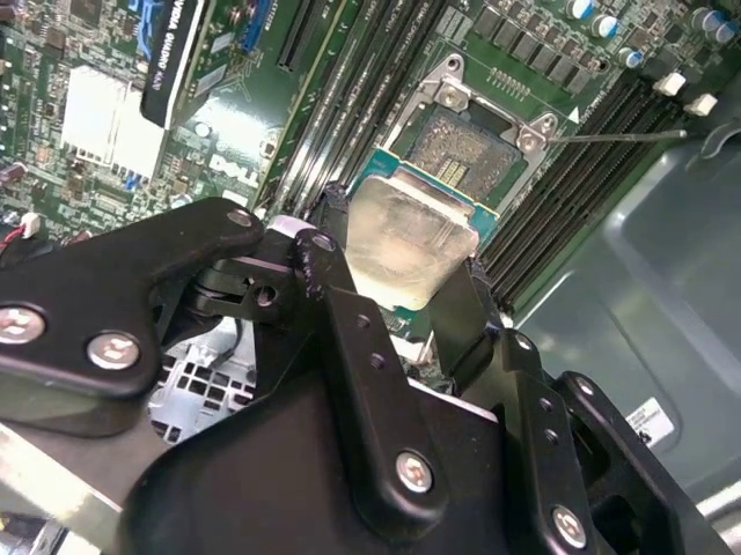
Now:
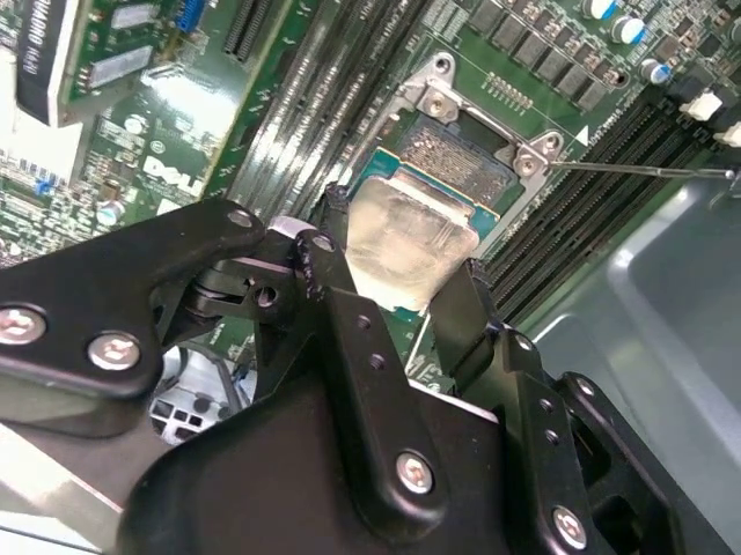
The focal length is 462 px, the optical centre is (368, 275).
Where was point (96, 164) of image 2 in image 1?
[170, 164]
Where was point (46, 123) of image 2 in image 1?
[162, 126]
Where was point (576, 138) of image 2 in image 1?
[568, 117]
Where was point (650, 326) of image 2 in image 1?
[640, 271]
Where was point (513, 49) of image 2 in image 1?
[511, 47]
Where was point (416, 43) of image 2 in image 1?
[431, 47]
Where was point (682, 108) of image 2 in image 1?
[654, 86]
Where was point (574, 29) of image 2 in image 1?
[561, 28]
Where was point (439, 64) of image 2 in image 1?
[450, 63]
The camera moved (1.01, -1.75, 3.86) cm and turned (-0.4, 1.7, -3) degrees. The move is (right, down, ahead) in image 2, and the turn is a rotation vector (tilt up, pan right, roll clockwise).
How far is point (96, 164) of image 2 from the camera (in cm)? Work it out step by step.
In image 1: (170, 164)
Lens distortion: small
Corrected for the turn = (170, 164) rotated by (0.4, -1.7, 3) degrees = (159, 148)
Parallax in x = 159 - 96 = 63 px
Pixels from centre = 159 - 368 = -209 px
Depth = (focal length * move right - pixels from centre * move ahead) / parallax = (462 * 1.01 - (-209) * 3.86) / 63 = (466.62 - (-806.74)) / 63 = 1273.36 / 63 = 20.2 cm
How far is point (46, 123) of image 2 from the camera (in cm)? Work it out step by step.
In image 1: (162, 126)
Lens distortion: small
Corrected for the turn = (162, 126) rotated by (0.4, -1.7, 3) degrees = (153, 109)
Parallax in x = 153 - 46 = 107 px
Pixels from centre = 153 - 368 = -215 px
Depth = (focal length * move right - pixels from centre * move ahead) / parallax = (462 * 1.01 - (-215) * 3.86) / 107 = (466.62 - (-829.9)) / 107 = 1296.52 / 107 = 12.1 cm
